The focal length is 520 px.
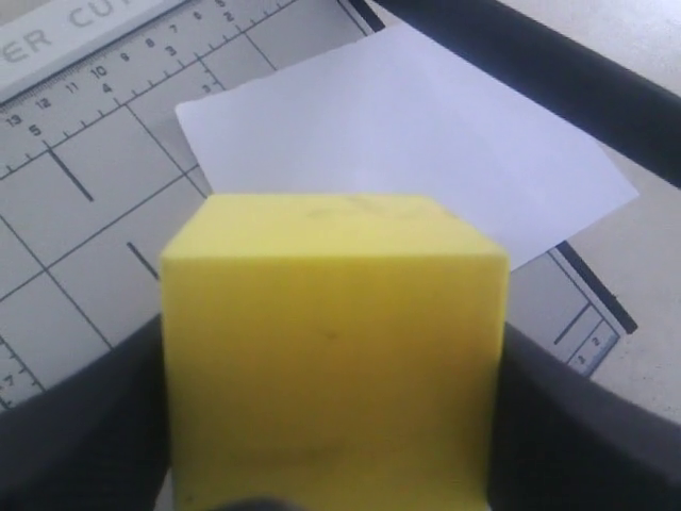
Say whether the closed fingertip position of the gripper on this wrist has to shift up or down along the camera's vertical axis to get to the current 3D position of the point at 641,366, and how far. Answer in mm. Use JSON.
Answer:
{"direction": "down", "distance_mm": 30}

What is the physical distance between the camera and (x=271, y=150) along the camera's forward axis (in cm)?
18.4

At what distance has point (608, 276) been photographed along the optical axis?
249 millimetres

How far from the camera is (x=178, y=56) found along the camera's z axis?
18.1 centimetres

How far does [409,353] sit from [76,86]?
0.142 metres

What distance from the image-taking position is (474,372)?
91mm

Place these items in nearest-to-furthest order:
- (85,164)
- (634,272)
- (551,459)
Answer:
(551,459) → (85,164) → (634,272)

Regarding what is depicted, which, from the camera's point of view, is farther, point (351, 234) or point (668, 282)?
point (668, 282)

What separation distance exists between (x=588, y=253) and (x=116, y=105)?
212 mm

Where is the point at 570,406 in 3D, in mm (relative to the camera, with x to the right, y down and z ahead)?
(33, 25, 75)

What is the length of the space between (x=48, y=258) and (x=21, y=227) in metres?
0.012

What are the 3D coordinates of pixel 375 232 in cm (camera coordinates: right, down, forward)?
(0.7, 0.0, 10.3)

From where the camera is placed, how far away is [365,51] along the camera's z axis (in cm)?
20.3

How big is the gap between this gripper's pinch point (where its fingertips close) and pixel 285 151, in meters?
0.091

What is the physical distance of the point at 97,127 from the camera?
16.9 cm

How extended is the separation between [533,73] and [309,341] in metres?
0.121

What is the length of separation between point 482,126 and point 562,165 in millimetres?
38

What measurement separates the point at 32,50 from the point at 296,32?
3.43 inches

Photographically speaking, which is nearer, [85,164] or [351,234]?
[351,234]

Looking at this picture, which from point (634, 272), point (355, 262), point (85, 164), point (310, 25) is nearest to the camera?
point (355, 262)

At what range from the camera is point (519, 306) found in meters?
0.194

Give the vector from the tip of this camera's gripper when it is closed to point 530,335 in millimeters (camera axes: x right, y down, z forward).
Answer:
(69, 6, 73)

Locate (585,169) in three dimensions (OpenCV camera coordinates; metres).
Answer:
(0.103, -0.026, 0.221)

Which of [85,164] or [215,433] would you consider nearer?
[215,433]

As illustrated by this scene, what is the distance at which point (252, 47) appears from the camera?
7.48 inches

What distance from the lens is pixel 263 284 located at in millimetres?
85

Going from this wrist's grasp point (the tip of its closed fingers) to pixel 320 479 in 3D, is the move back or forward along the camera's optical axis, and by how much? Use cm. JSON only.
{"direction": "back", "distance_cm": 2.9}
